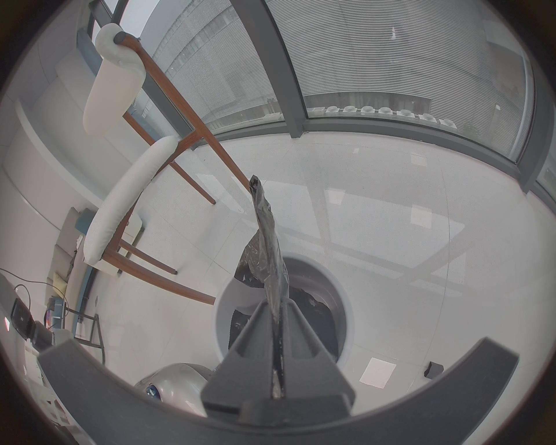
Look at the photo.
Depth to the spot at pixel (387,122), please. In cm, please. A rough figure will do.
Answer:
60 centimeters
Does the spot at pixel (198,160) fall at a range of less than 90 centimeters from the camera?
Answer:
No
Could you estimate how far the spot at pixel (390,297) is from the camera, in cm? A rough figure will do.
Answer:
32 centimeters
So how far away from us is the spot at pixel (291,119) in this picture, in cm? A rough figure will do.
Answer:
76 centimeters
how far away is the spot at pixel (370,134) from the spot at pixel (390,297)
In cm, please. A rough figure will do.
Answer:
79 centimeters
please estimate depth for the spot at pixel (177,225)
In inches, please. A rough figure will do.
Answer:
35 inches
